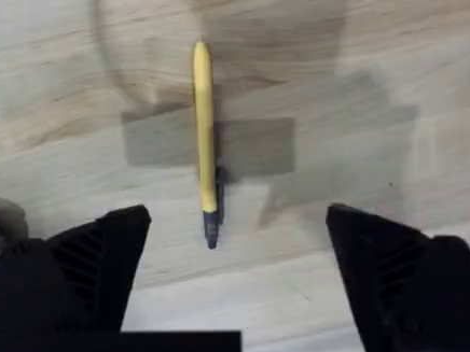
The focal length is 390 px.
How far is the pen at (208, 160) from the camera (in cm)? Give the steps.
True size ≈ 14.3 cm
Edge pixels: (199, 42), (215, 246)
Size in the image = √((215 - 199)² + (246 - 42)²) = 205 px
Depth = focal length · true size / size in the image = 390 · 14.3 / 205 = 27.2 cm
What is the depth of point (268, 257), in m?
0.307
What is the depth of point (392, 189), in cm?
28.1
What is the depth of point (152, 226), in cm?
29.2
